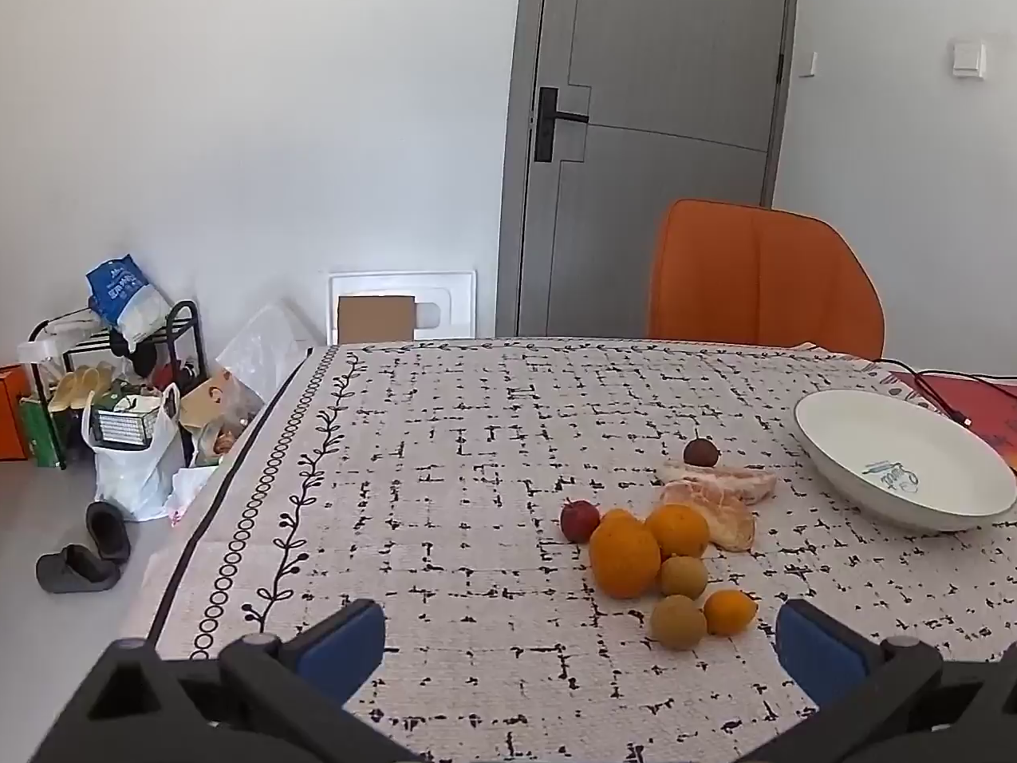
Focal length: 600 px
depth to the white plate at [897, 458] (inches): 19.1
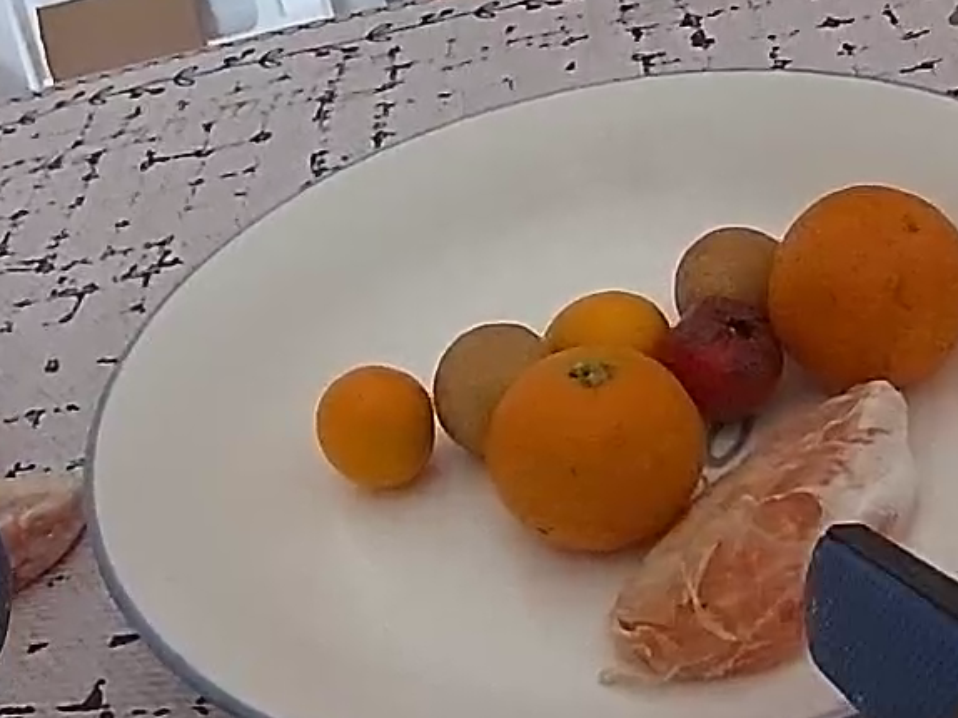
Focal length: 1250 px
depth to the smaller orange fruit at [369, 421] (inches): 9.7
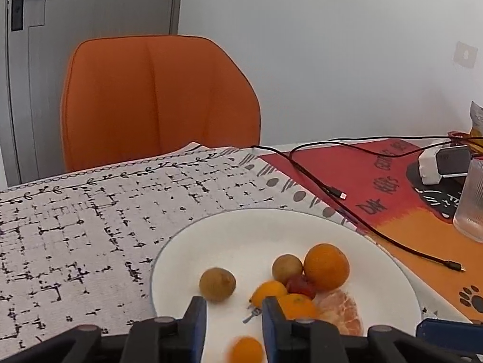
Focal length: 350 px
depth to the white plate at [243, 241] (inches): 12.6
